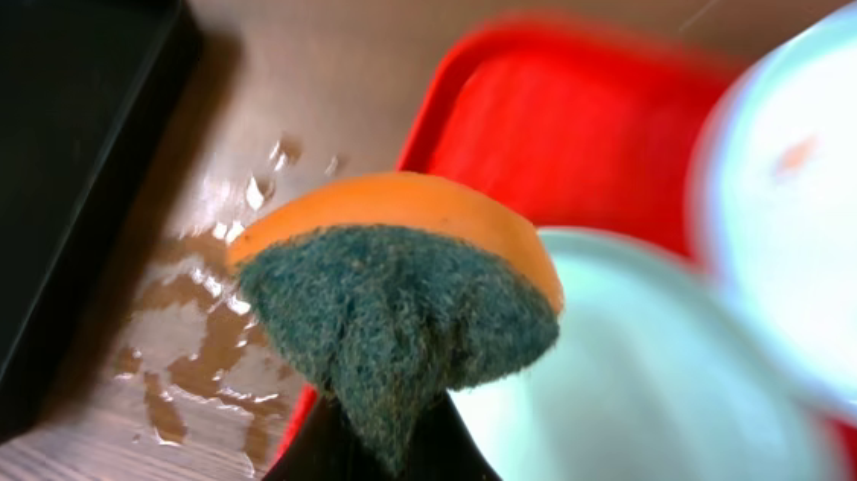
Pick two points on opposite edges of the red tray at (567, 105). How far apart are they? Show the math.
True span ~ 13.3 cm
Opposite edges: (430, 91), (690, 156)
Span in the image = sqrt((690 - 430)**2 + (156 - 91)**2) = 268 px
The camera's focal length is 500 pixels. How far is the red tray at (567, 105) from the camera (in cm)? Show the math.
Depth = focal length * true span / span in the image = 500 * 13.3 / 268 = 24.8 cm
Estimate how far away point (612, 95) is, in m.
0.253
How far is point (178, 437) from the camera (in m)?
0.240
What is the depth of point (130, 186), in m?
0.264
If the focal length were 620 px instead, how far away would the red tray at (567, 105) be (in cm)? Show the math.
Depth = focal length * true span / span in the image = 620 * 13.3 / 268 = 30.8 cm
